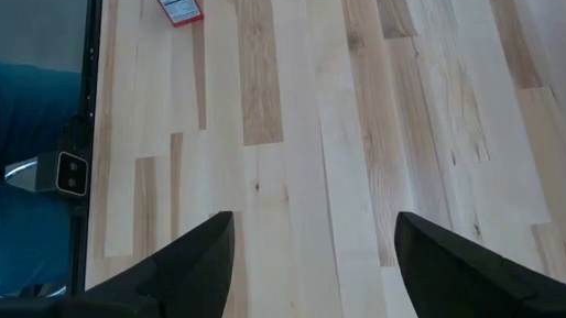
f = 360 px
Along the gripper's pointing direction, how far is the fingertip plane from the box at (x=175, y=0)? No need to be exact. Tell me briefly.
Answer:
0.37 meters ahead.
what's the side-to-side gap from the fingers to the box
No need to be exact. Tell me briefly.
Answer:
For the box: 0.14 meters left.
